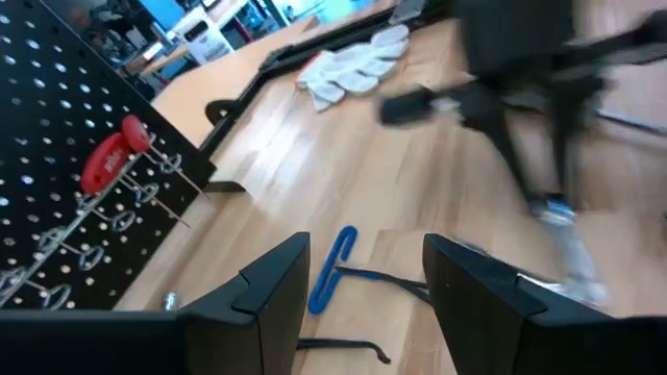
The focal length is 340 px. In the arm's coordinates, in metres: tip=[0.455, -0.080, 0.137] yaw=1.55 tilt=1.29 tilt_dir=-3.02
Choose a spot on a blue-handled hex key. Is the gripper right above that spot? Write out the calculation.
Blue-handled hex key: at (334, 265)
Where the gripper would land: below the image
Gap right in the image ≈ -0.072 m
Gap up in the image ≈ 0.108 m
Image right, in the arm's axes = (cos(yaw), sin(yaw)) = (cos(1.55), sin(1.55)) = (0.021, 1.000)
Image up, in the arm's axes = (-sin(yaw), cos(yaw)) = (-1.000, 0.021)
Move = gap right × image right + gap up × image up = -0.072 × (0.021, 1.000) + 0.108 × (-1.000, 0.021) = (-0.110, -0.070) m
Goal = tip + move = (0.455, -0.080) + (-0.110, -0.070) = (0.345, -0.150) m
Length of the move = √((-0.110)² + (-0.070)²) = 0.130 m
Lined up (within 0.02 m)? 0.130 ≥ 0.02, so no
